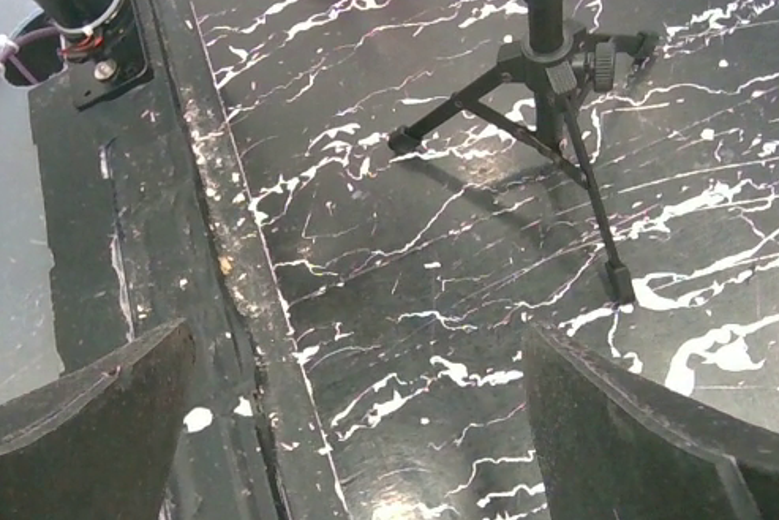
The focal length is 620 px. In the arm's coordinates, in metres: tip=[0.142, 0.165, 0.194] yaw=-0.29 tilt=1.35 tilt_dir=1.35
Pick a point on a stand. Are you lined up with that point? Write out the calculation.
Stand: at (558, 52)
Where the gripper would land if it went straight down: (459, 457)
Gap right in the image ≈ 0.067 m
Gap up in the image ≈ 0.152 m
Image right, in the arm's axes = (cos(yaw), sin(yaw)) = (cos(-0.29), sin(-0.29)) = (0.958, -0.286)
Image up, in the arm's axes = (-sin(yaw), cos(yaw)) = (0.286, 0.958)
Move = gap right × image right + gap up × image up = 0.067 × (0.958, -0.286) + 0.152 × (0.286, 0.958) = (0.108, 0.126) m
New position = tip + move = (0.142, 0.165) + (0.108, 0.126) = (0.250, 0.291) m
Distance to move = √(0.108² + 0.126²) = 0.166 m
Lined up (within 0.02 m)? 0.166 ≥ 0.02, so no
